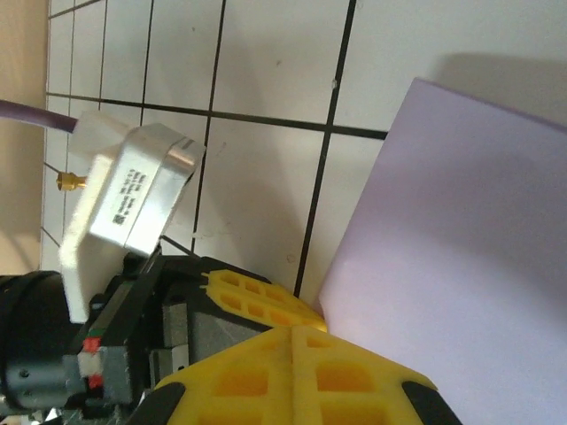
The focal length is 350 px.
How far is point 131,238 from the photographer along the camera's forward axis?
12.4cm

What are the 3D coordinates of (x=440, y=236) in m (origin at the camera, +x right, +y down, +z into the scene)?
(0.061, 0.008, 0.136)

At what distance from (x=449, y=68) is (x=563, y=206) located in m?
0.06

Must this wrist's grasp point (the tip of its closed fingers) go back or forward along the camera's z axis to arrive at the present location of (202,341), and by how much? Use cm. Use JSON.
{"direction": "forward", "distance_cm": 4.6}

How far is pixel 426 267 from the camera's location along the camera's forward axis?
140mm

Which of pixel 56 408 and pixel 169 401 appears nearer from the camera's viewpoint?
pixel 169 401

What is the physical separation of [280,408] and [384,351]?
0.365 ft

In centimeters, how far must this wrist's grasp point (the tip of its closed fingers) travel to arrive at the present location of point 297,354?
2.0

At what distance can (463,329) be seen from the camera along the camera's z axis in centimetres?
13.1

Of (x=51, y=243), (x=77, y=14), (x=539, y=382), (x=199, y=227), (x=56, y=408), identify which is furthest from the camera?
(x=51, y=243)

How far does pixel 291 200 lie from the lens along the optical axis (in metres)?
0.19

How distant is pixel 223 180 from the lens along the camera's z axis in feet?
0.75

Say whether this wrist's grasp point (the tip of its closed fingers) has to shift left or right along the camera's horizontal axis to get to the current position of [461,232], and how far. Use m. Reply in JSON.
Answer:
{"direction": "right", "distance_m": 0.065}

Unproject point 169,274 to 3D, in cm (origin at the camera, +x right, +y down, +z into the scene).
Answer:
(-5.2, 2.7, 15.9)

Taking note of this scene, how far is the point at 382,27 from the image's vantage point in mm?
149

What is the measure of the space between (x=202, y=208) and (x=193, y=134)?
0.177 ft

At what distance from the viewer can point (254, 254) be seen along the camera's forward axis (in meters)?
0.21

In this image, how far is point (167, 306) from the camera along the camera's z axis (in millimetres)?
138

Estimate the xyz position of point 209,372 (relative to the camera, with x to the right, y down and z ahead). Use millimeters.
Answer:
(-14, 31, 68)

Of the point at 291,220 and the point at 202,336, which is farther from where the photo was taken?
the point at 291,220

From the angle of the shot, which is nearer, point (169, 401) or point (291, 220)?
point (169, 401)

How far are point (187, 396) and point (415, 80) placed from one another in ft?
0.45

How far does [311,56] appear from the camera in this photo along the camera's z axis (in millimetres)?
176

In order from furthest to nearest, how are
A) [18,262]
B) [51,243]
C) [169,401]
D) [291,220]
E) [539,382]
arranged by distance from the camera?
1. [18,262]
2. [51,243]
3. [291,220]
4. [539,382]
5. [169,401]

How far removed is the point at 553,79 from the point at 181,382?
5.38 inches

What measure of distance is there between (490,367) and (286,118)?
14.5 centimetres

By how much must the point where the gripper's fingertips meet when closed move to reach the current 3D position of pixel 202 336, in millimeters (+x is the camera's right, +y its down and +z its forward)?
(-34, 14, 45)
